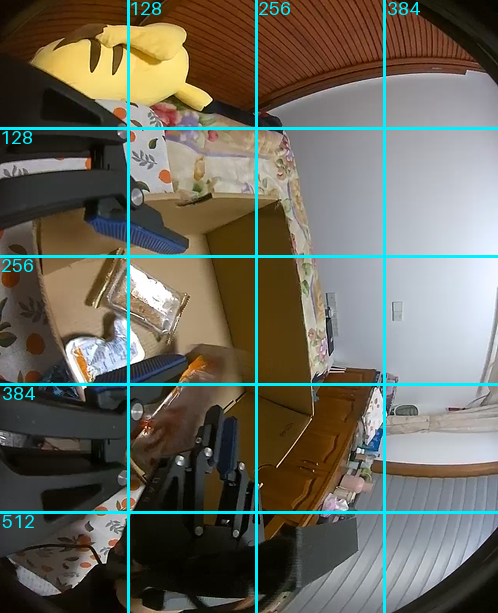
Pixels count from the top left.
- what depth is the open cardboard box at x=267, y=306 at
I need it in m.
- approximately 0.30 m
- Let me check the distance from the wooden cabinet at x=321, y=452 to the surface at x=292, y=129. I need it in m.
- approximately 2.49 m
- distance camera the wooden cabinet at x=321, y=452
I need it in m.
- approximately 1.26 m
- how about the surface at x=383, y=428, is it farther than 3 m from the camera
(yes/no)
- no
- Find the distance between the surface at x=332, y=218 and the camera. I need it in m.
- approximately 1.72 m
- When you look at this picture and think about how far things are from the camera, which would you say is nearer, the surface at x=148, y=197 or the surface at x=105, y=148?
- the surface at x=105, y=148
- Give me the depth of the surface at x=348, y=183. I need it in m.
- approximately 1.52 m
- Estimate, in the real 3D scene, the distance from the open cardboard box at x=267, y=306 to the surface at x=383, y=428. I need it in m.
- approximately 1.96 m
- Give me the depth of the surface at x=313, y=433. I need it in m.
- approximately 1.44 m
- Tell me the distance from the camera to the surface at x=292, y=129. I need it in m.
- approximately 1.58 m
